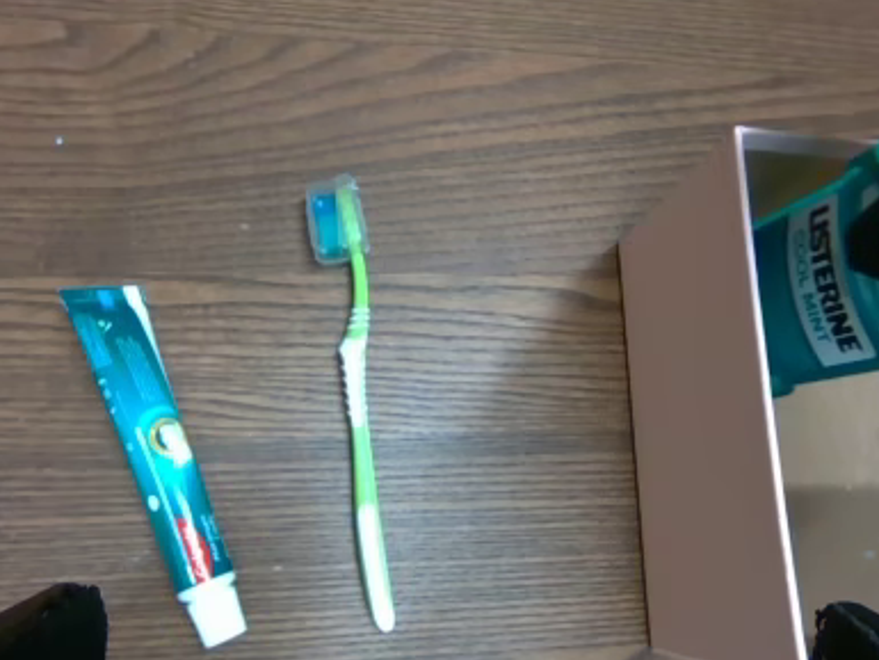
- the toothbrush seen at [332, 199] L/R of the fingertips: left
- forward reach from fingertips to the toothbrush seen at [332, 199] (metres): 0.243
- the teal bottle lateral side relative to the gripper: right
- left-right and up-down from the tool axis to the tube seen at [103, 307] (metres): 0.136 left / 0.034 down
